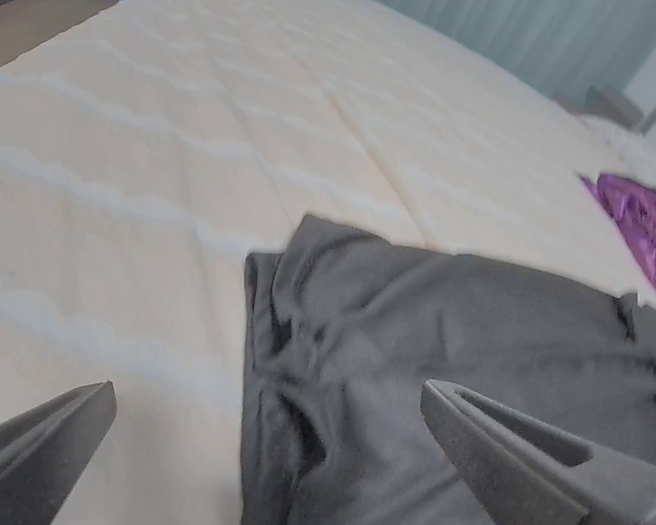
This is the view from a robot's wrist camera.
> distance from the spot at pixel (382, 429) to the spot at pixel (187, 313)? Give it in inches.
My estimate is 4.0 inches.
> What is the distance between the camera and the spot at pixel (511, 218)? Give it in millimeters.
Roughly 349 millimeters from the viewpoint.
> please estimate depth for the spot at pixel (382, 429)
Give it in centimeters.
Its depth is about 14.2 centimeters.
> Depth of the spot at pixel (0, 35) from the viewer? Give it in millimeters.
About 776 millimeters.
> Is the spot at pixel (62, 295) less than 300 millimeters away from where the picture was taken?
yes
